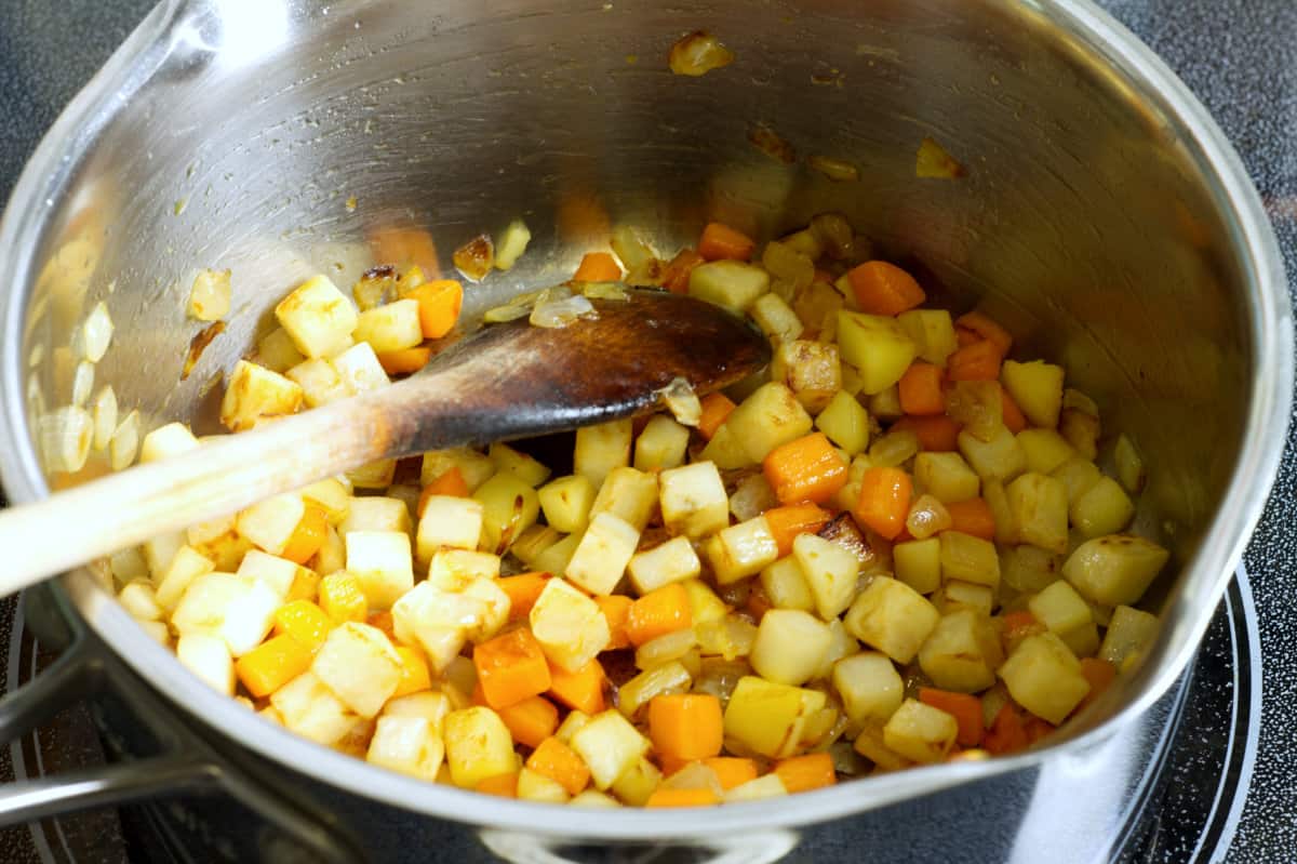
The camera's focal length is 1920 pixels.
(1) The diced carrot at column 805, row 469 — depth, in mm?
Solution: 344
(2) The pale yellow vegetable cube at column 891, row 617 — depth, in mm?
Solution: 328
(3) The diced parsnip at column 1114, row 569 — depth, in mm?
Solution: 322
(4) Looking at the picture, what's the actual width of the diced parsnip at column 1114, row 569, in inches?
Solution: 0.5
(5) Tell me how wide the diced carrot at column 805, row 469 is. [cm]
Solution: 1.1
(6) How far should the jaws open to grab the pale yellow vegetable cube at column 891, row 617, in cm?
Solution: 1.2
